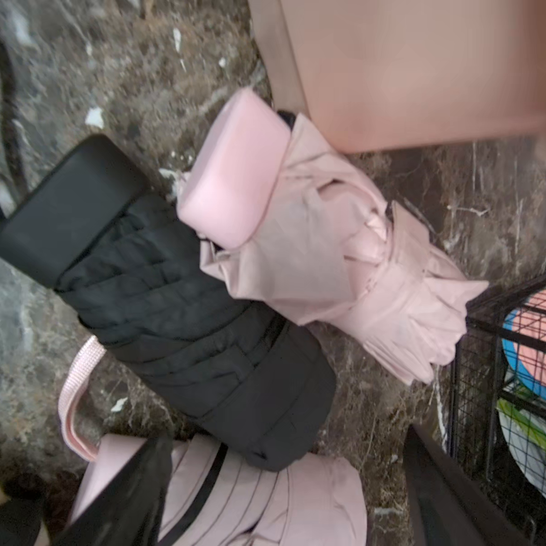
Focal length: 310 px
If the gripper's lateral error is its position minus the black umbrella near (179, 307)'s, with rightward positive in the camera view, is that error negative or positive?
positive
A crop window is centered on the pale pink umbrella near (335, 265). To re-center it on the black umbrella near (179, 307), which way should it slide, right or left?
left
